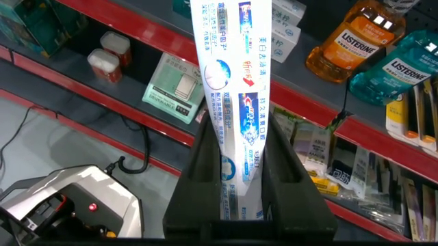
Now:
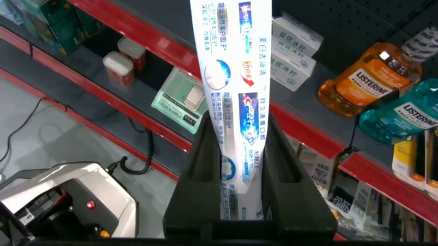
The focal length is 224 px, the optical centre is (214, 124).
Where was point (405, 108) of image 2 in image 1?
[393, 65]
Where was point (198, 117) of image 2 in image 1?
[191, 106]
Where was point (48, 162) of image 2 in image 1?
[44, 170]
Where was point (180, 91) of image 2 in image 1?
[169, 82]
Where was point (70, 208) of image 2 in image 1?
[73, 213]
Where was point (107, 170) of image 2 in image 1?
[105, 171]
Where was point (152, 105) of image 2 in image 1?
[144, 99]
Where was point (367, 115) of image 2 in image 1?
[356, 80]
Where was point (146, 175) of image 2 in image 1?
[146, 173]
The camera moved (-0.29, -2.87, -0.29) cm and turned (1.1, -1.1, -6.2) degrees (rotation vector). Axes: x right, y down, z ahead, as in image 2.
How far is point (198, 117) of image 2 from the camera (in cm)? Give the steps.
Same point in image 1: (191, 106)
Lens distortion: small
Without the rotation = (191, 106) rotated by (-1.1, 1.1, 6.2) degrees = (197, 108)
Parallax in y = 108 − 117 = -9 px, too small to triangulate
Estimated depth ≈ 73.9 cm
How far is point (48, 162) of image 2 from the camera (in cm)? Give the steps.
Same point in image 1: (44, 170)
Lens distortion: small
Without the rotation = (44, 170) rotated by (-1.1, 1.1, 6.2) degrees = (46, 156)
Parallax in y = 156 − 162 = -6 px, too small to triangulate
Estimated depth ≈ 108.8 cm
